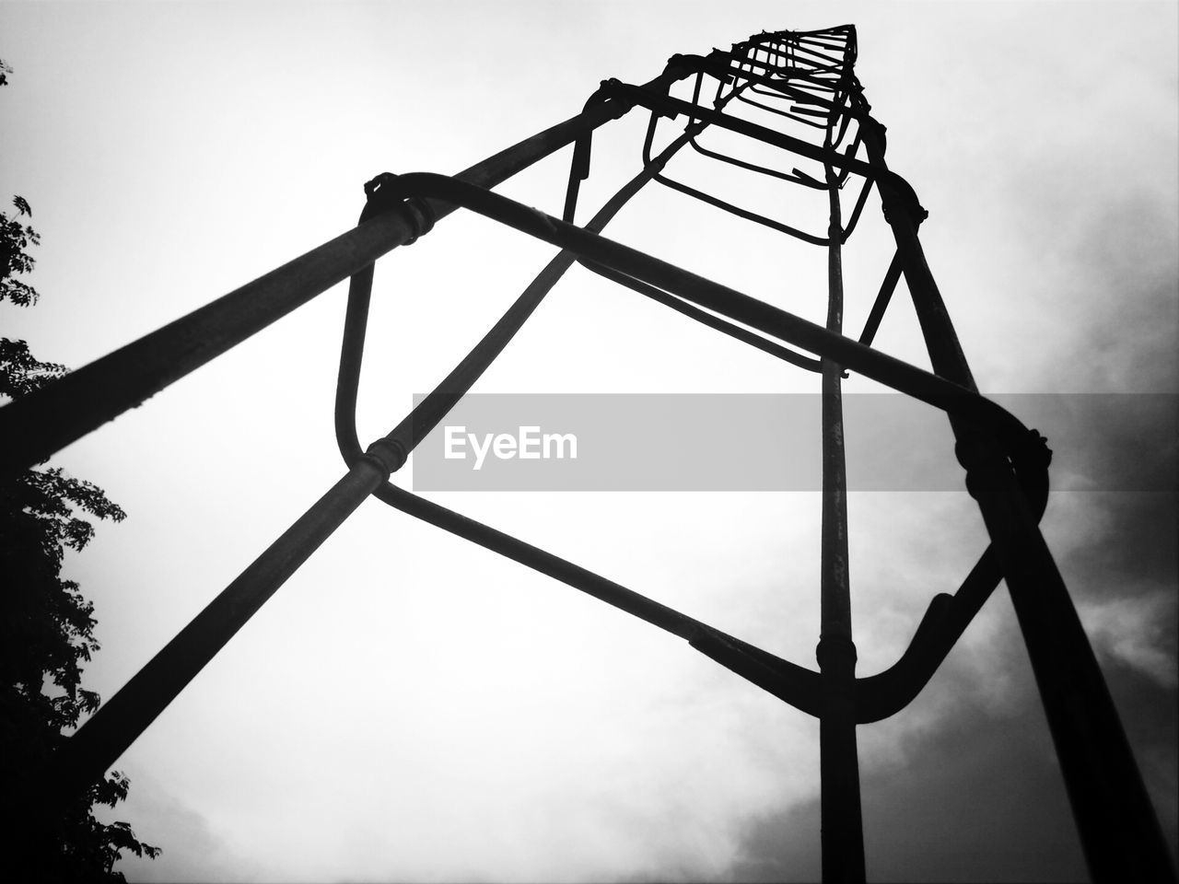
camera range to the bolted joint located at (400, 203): 80.6 centimeters
